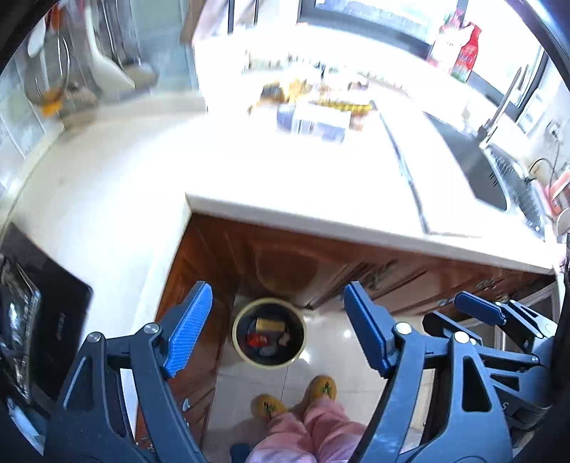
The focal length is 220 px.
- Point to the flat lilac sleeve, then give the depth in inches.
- I can't see the flat lilac sleeve here.
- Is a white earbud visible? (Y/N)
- N.
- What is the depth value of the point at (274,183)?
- 11.5 inches.
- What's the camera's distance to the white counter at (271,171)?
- 11.9 inches.
